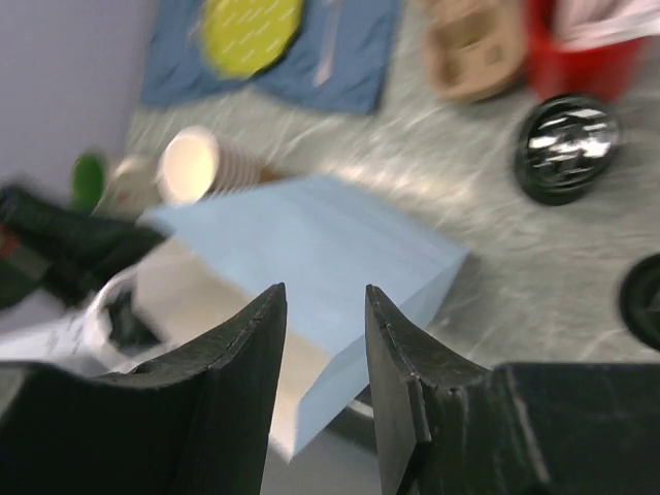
**quick one: in the image, would the black lid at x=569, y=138 go down or up to get to the brown cup carrier?**
up

**Would the fingertips stop short of being level with the red container at x=603, y=71 if the gripper moved 10 centimeters the way it points? Return a boolean.**
true

**Judging by the image, which way, down or up, should the red container at x=603, y=71 go to reach the pale blue paper bag at x=315, y=234?**
down

**Is the brown cup carrier to be moved right or left in the image to line up with the gripper, which stays still?**
left

**Right or left — which way should the gripper go to back away from the pale blue paper bag at x=315, y=234?**
right

